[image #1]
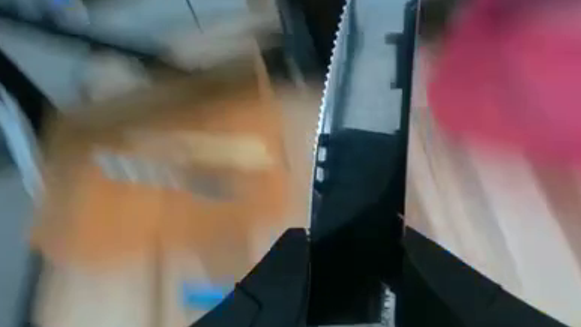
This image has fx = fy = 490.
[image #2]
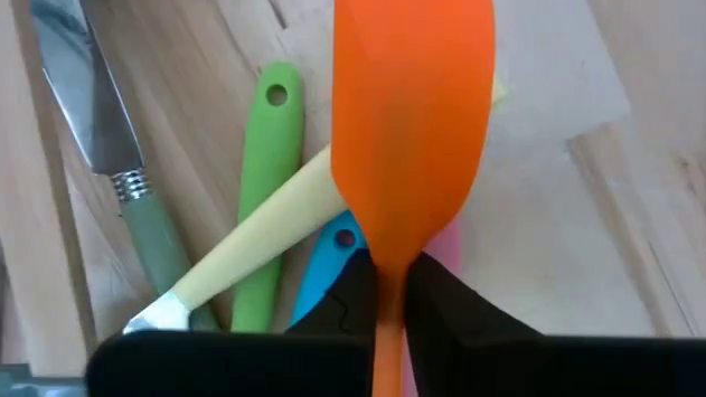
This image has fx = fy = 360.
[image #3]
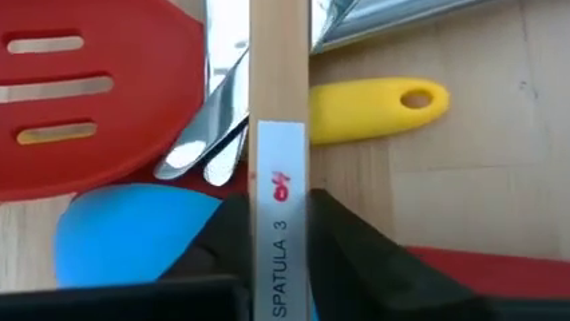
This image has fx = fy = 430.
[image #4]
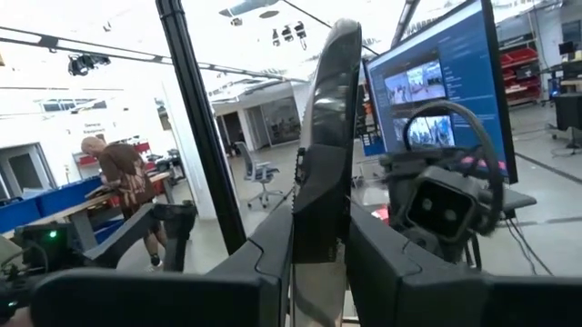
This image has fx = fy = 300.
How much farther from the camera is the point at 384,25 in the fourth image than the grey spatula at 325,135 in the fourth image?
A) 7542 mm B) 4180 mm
B
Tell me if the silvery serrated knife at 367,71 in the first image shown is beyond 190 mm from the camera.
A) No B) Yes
A
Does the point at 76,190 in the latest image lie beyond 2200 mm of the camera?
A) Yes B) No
A
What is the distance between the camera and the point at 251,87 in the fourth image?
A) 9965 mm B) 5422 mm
B
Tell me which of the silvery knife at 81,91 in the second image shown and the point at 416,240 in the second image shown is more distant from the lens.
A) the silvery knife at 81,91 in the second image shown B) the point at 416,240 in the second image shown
A
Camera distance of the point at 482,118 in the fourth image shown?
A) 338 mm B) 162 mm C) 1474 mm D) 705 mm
D
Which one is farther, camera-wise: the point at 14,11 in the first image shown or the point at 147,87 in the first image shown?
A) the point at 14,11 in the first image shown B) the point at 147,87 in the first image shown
B
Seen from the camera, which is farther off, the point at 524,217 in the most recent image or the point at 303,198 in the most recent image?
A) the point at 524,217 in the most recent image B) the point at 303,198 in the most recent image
A
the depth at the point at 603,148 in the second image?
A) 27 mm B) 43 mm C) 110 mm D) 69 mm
C
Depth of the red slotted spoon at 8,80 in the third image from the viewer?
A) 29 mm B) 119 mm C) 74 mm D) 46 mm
B
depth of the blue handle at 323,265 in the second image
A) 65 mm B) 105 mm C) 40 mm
B
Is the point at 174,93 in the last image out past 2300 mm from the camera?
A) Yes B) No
A
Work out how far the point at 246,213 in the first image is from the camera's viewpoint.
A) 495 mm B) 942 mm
A
